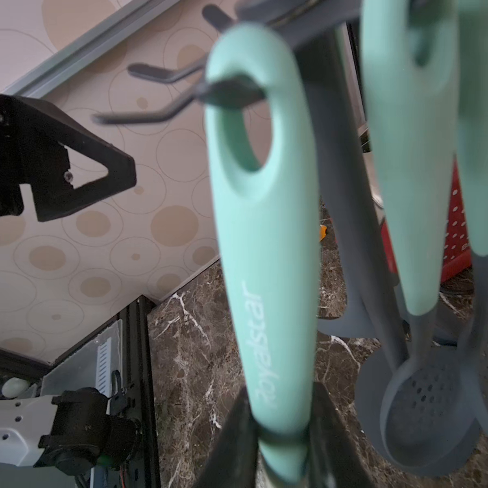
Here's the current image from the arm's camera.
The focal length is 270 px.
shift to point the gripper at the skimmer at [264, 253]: Left: 0.4 cm, then up: 6.2 cm.
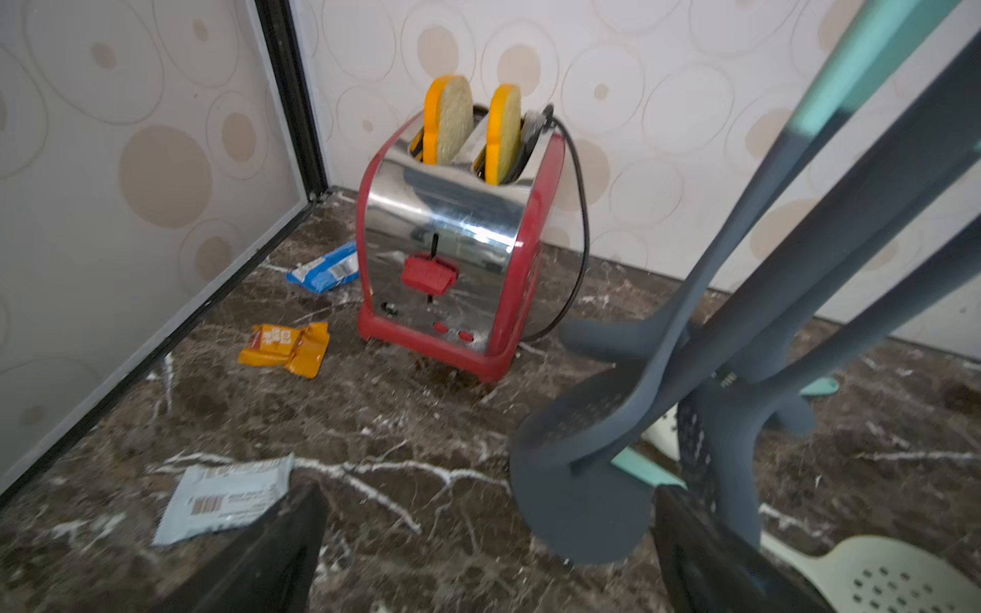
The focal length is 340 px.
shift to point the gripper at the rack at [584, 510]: Right: 8.9 cm, then down: 20.9 cm.
